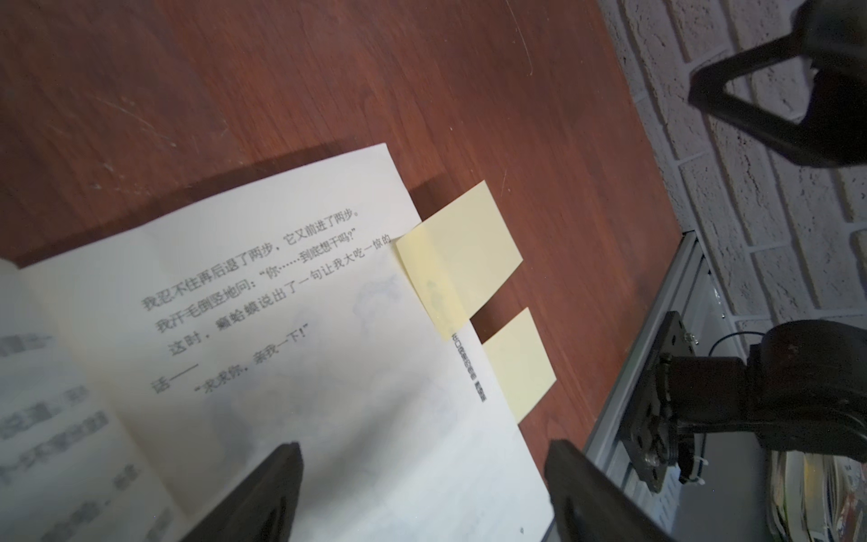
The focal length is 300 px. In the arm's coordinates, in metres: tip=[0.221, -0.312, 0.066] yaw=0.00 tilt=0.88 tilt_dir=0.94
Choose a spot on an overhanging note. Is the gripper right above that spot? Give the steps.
Overhanging note: at (459, 253)
Spot straight below the gripper: (362, 415)
Gap right in the image ≈ 0.047 m
Gap up in the image ≈ 0.075 m
Image right, in the arm's axes = (cos(yaw), sin(yaw)) = (cos(0.00), sin(0.00)) = (1.000, 0.000)
Image up, in the arm's axes = (-sin(yaw), cos(yaw)) = (0.000, 1.000)
Move = gap right × image right + gap up × image up = 0.047 × (1.000, 0.000) + 0.075 × (0.000, 1.000) = (0.047, 0.075) m
Target = tip + move = (0.221, -0.312) + (0.047, 0.075) = (0.268, -0.237) m
Distance to move = √(0.047² + 0.075²) = 0.089 m
Lined up (within 0.02 m)? 0.089 ≥ 0.02, so no
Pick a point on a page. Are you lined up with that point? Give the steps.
Page: at (245, 320)
Spot straight below the gripper: (362, 415)
Gap right in the image ≈ -0.050 m
Gap up in the image ≈ 0.039 m
Image right, in the arm's axes = (cos(yaw), sin(yaw)) = (cos(0.00), sin(0.00)) = (1.000, 0.000)
Image up, in the arm's axes = (-sin(yaw), cos(yaw)) = (0.000, 1.000)
Move = gap right × image right + gap up × image up = -0.050 × (1.000, 0.000) + 0.039 × (0.000, 1.000) = (-0.050, 0.039) m
Target = tip + move = (0.221, -0.312) + (-0.050, 0.039) = (0.171, -0.273) m
Distance to move = √((-0.050)² + 0.039²) = 0.063 m
Lined up (within 0.02 m)? 0.063 ≥ 0.02, so no
